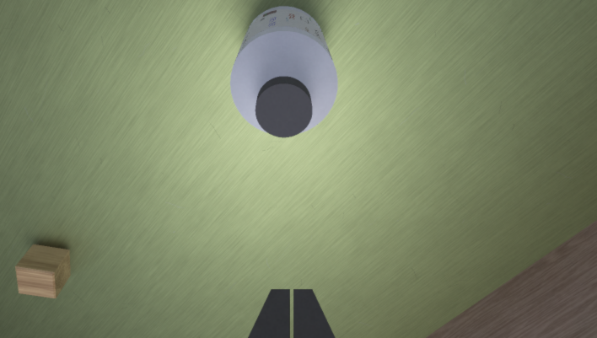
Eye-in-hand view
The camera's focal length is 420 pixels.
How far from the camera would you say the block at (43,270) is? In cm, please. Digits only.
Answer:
40.0
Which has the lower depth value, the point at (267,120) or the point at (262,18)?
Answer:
point at (267,120)
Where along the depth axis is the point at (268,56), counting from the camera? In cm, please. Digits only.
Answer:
23.5
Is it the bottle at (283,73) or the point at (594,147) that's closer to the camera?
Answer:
bottle at (283,73)
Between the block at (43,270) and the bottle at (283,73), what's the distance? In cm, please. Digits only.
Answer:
32.8
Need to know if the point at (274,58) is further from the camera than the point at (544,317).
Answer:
no
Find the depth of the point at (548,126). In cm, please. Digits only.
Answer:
37.9
